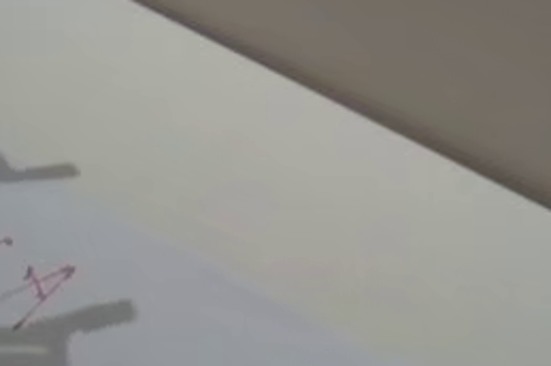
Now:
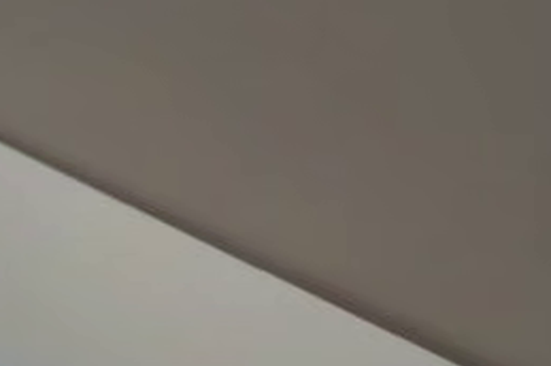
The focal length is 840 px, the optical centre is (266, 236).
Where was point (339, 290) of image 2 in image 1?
[484, 167]
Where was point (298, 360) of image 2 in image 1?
[442, 234]
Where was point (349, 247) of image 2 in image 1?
[501, 119]
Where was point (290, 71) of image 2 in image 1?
out of view
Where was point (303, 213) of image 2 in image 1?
[450, 79]
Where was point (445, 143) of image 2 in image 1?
out of view
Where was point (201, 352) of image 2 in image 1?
[335, 218]
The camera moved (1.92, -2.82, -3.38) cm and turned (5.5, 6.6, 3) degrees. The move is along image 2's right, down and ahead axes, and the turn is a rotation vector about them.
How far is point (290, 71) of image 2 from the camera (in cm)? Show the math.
In image 1: out of view, so can't triangulate
Depth: about 42.5 cm
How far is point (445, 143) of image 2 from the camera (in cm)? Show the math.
In image 1: out of view, so can't triangulate
Depth: about 40.4 cm
